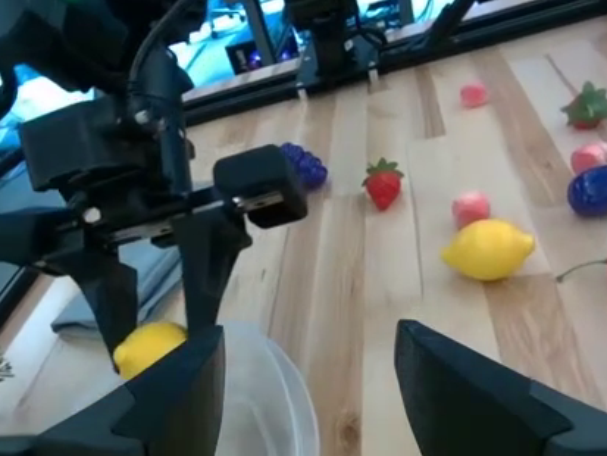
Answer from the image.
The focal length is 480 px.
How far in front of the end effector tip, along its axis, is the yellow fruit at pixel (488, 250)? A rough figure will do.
~218 millimetres.
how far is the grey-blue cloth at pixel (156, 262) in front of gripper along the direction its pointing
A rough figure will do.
~353 millimetres.
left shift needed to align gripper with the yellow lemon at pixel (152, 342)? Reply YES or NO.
YES.
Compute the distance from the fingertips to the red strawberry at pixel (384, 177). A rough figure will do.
~368 millimetres.
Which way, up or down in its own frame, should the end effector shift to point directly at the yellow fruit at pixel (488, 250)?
Down.
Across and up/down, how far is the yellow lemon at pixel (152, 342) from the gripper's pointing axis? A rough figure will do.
Left 70 millimetres, then down 73 millimetres.
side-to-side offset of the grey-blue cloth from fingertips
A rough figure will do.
Left 119 millimetres.
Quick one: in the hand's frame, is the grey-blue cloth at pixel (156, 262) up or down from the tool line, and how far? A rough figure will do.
Down 110 millimetres.
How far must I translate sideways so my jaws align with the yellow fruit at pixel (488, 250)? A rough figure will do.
Right 146 millimetres.
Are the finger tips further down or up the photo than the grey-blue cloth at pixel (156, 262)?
Down.
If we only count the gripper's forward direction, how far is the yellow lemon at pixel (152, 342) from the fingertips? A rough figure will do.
~129 millimetres.
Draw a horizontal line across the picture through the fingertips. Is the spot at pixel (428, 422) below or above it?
Below.
